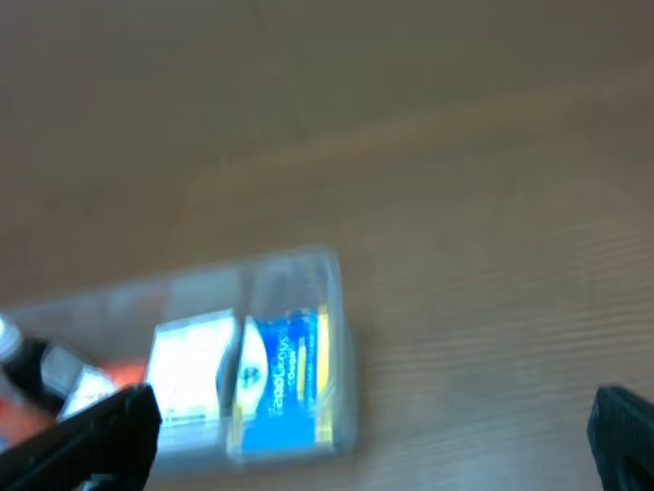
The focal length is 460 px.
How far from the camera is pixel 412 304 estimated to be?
422 millimetres

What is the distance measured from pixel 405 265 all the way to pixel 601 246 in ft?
0.607

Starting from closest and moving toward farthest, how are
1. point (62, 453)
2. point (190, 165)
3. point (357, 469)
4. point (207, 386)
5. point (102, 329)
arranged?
1. point (62, 453)
2. point (357, 469)
3. point (207, 386)
4. point (102, 329)
5. point (190, 165)

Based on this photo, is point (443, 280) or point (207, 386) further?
point (443, 280)

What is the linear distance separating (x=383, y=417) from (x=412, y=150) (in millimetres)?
346

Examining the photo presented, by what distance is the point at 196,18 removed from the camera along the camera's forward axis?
56.2 centimetres

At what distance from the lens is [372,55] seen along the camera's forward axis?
589 mm

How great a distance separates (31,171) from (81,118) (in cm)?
14.0

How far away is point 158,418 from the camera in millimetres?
102

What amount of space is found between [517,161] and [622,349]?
249 millimetres

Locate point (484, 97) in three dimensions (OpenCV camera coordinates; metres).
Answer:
(0.219, -0.206, 0.612)

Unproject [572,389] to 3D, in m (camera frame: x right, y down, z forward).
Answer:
(0.185, 0.109, 0.326)

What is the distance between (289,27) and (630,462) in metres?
0.588

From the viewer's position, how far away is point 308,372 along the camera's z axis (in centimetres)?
36.5

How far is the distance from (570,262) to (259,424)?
305 mm

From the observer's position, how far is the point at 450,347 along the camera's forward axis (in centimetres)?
38.0

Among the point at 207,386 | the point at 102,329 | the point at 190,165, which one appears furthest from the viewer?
the point at 190,165

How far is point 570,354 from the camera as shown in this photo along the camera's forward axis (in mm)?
344

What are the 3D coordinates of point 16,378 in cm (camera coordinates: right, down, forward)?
(-25.9, 11.1, 40.2)

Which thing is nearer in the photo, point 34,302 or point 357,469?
point 357,469

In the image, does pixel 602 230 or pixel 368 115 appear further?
pixel 368 115

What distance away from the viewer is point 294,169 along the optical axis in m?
0.622

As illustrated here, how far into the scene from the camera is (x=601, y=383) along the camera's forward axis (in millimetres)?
322
